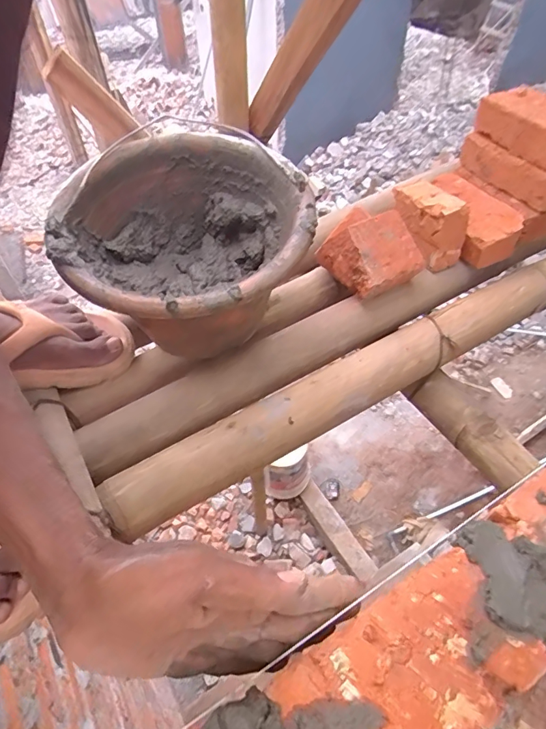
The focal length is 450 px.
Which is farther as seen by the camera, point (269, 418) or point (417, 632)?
point (269, 418)

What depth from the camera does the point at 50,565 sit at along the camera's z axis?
23.6 cm

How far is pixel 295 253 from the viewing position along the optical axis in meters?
0.42

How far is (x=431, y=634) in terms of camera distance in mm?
274

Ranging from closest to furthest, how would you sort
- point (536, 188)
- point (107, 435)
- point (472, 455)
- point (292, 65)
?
1. point (107, 435)
2. point (472, 455)
3. point (536, 188)
4. point (292, 65)

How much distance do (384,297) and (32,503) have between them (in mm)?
440

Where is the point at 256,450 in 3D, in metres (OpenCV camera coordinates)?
(-0.017, 0.088, 0.466)

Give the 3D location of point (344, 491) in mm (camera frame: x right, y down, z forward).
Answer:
(431, 758, 2706)

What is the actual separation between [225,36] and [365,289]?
56.7 cm

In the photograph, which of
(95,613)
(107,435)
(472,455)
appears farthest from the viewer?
(472,455)

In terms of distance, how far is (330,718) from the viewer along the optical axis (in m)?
0.24

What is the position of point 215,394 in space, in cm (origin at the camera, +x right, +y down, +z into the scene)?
(-6.3, 3.3, 49.8)

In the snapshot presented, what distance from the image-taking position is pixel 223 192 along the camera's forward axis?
53.9 cm

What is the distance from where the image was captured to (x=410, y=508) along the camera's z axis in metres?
2.62

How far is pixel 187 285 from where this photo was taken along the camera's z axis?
19.79 inches

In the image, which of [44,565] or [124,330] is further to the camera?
[124,330]

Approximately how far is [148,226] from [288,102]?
0.48 meters

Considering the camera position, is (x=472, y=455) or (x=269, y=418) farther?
(x=472, y=455)

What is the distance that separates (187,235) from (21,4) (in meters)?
0.30

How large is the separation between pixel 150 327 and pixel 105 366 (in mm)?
78

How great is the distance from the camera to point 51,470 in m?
0.27

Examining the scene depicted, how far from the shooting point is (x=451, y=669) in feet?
0.86

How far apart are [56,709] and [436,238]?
39.45 inches
